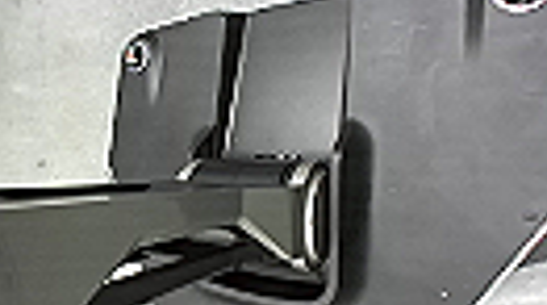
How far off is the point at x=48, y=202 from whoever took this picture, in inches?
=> 6.9 in
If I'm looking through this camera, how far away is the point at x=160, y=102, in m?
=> 0.615 m
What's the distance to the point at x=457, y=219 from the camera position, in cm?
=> 39.0 cm
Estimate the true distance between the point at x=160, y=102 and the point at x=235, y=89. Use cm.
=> 13.0 cm
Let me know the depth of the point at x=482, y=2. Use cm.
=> 41.2 cm
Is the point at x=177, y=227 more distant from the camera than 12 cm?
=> yes
